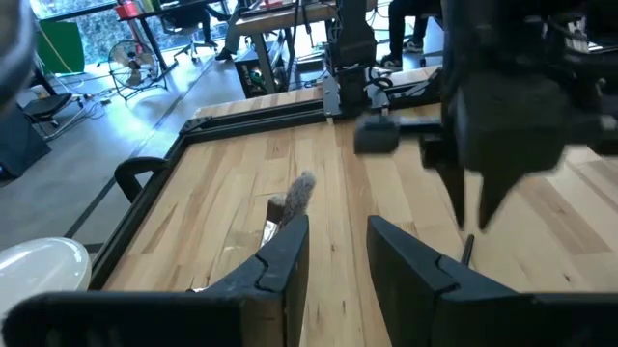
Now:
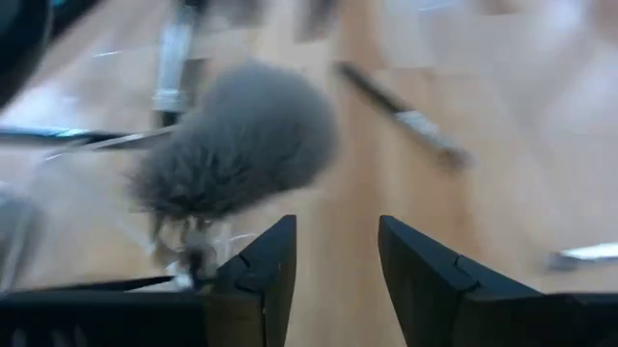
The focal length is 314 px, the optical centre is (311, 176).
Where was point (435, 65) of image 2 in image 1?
[418, 218]
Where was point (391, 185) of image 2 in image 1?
hidden
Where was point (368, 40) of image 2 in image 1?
[372, 198]
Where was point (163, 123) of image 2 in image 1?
hidden
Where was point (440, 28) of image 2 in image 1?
[418, 186]
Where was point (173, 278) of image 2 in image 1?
out of view
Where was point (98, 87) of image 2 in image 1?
[196, 247]
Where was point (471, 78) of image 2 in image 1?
[441, 228]
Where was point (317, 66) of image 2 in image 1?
[341, 224]
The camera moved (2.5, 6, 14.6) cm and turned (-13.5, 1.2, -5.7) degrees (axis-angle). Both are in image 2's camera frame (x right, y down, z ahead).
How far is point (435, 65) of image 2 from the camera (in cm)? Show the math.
Same point in image 1: (418, 218)
Lens distortion: small
With the camera's turn undone = (418, 218) rotated by (13.5, -1.2, 5.7) degrees = (409, 154)
Shift in y = 154 - 65 = 89 px
Pixels from centre = 154 - 176 = -22 px
Depth = (focal length * move down - pixels from centre * move ahead) / shift = (314 * 6 - (-22) * 14.6) / 89 = (1884 - (-321.2)) / 89 = 2205.2 / 89 = 24.8 cm
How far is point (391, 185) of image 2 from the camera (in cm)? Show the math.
Same point in image 1: hidden, so can't triangulate
Depth ~ 17.7 cm
